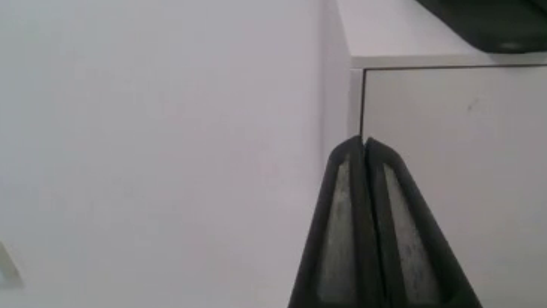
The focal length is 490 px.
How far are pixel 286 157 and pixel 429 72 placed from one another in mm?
394

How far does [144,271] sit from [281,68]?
0.441m

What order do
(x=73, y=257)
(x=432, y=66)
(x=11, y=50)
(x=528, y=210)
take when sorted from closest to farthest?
(x=432, y=66)
(x=528, y=210)
(x=11, y=50)
(x=73, y=257)

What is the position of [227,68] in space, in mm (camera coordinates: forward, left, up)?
(630, 58, 108)

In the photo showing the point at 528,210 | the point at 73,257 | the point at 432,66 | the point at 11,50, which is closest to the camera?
the point at 432,66

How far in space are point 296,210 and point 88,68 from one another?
0.350 meters

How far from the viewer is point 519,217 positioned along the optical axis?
1.341 feet

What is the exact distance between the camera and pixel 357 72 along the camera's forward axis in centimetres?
31.9

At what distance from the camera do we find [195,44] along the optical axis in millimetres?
616

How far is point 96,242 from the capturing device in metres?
0.802

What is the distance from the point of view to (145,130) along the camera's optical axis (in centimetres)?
68.1

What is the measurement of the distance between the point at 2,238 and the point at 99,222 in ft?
0.522

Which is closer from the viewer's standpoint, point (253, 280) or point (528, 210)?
point (528, 210)

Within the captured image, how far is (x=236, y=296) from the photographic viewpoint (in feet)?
2.898

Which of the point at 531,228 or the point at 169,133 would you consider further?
the point at 169,133

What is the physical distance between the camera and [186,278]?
0.852 m

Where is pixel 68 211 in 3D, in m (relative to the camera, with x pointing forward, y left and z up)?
(0.762, 0.309, -0.088)

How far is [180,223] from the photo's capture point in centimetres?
77.6

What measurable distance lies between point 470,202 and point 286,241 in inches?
17.46

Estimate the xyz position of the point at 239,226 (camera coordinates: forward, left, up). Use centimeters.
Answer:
(77.9, 5.4, -11.6)

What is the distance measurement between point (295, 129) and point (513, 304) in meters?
0.350

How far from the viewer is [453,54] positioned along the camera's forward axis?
12.35 inches

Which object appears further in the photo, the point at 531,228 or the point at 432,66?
the point at 531,228
